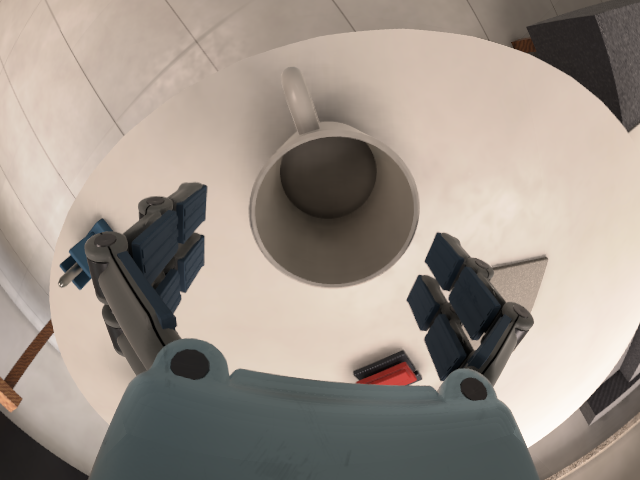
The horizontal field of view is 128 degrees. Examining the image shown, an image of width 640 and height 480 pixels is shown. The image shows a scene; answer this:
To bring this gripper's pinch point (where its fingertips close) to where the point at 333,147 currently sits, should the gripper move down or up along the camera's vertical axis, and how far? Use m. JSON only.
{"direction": "up", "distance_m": 0.073}

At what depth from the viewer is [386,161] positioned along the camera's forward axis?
0.529 feet

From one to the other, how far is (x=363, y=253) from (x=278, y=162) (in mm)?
83

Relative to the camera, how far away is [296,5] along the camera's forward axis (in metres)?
0.707

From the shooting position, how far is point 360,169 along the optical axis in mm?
212

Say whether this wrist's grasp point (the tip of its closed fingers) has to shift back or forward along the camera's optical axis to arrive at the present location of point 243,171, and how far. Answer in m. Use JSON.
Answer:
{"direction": "forward", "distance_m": 0.068}

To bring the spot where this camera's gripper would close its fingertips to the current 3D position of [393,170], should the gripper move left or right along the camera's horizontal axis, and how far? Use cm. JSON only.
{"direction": "right", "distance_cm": 4.3}

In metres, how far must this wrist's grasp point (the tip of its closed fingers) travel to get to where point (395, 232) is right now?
0.046

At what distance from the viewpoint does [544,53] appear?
56.3cm

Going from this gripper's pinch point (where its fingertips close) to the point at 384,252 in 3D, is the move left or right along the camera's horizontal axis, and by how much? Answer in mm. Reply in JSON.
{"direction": "right", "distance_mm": 38}

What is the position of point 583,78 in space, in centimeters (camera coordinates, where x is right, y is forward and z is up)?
(75.0, 47.0, 46.0)

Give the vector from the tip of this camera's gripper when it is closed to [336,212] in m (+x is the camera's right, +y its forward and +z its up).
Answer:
(0.014, 0.079, 0.026)

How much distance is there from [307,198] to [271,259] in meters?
0.088

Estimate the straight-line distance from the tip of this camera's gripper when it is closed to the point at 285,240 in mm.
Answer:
31

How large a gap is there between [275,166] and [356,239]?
0.072m

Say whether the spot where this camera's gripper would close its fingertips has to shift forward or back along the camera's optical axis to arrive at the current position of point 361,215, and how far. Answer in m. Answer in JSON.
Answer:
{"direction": "forward", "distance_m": 0.064}

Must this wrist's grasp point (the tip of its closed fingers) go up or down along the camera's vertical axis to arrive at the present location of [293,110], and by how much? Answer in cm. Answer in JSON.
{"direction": "up", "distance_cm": 6.5}

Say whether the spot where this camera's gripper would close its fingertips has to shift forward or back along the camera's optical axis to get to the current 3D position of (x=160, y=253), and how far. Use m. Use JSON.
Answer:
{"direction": "back", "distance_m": 0.057}

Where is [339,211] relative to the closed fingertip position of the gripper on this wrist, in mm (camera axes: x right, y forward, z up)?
(17, 79, 27)

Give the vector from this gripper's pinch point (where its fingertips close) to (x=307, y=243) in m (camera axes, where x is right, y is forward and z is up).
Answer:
(-0.007, 0.039, 0.002)
